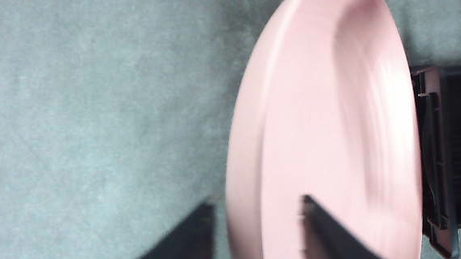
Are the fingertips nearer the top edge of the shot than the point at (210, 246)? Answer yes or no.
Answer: Yes
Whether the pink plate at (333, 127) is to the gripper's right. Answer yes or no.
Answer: Yes
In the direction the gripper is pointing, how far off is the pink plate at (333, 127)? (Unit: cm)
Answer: 9.5 cm
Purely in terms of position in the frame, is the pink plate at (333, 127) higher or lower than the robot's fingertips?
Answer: Higher
